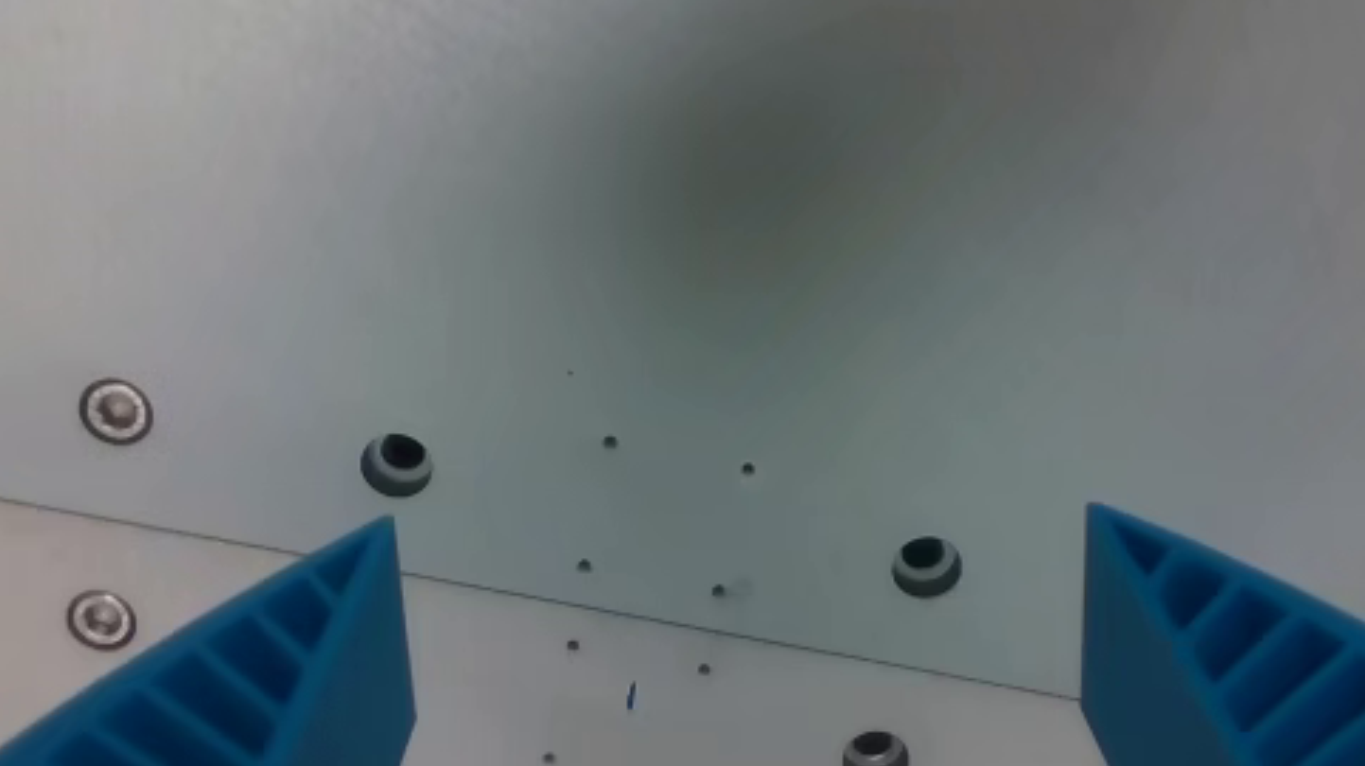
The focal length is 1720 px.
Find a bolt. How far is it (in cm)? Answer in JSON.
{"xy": [117, 407], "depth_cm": 47.4}
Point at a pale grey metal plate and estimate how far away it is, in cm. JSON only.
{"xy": [747, 103], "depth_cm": 43.7}
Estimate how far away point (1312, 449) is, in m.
0.484
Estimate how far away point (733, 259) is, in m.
0.456
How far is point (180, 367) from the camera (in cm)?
47.0
